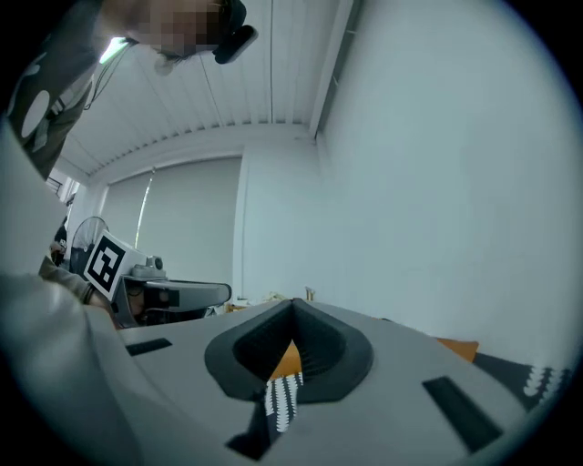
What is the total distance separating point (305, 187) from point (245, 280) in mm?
1228

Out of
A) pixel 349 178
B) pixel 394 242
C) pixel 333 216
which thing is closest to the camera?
pixel 394 242

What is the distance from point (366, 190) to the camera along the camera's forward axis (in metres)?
0.89

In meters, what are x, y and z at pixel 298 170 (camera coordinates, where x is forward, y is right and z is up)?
(1.609, 0.077, 0.771)

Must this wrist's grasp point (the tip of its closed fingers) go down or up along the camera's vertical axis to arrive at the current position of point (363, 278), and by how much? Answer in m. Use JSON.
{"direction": "down", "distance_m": 0.292}

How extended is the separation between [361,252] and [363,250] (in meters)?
0.03

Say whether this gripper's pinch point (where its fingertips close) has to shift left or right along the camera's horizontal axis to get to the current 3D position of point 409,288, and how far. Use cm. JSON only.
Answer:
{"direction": "right", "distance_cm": 60.4}

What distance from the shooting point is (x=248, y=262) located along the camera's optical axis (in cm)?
136.7

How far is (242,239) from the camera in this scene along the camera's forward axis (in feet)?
4.61

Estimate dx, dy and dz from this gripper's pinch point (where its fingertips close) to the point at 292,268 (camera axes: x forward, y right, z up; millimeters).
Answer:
(1279, 15, -308)

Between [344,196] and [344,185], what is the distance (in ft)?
0.34

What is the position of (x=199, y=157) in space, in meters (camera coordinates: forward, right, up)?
(1.664, -1.380, 1.117)

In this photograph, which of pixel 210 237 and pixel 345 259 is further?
pixel 210 237

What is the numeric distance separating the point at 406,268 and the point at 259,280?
1237 millimetres

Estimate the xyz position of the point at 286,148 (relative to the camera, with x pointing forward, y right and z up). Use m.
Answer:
(1.663, -0.074, 1.123)

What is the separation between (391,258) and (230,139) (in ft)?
7.26

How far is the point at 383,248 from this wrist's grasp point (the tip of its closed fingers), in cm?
86.2

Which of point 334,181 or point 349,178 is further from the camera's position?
point 334,181

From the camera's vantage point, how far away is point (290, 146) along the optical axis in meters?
1.68

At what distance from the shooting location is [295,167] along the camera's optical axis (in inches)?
63.64

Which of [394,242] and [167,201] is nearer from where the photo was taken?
[394,242]

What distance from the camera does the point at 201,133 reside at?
1538 millimetres

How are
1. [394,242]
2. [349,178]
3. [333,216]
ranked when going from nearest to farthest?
1. [394,242]
2. [349,178]
3. [333,216]

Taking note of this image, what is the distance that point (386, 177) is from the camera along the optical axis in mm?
678

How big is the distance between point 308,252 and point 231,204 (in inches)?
43.19

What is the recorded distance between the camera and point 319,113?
4.230ft

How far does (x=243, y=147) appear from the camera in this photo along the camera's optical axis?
165.4 cm
